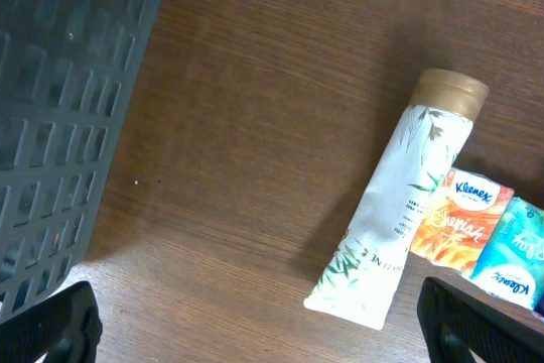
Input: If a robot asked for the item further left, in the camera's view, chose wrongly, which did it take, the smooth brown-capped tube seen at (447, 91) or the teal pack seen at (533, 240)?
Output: the teal pack
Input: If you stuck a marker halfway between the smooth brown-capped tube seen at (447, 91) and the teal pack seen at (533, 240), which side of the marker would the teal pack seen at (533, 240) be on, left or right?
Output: right
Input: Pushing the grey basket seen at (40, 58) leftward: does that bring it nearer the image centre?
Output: no
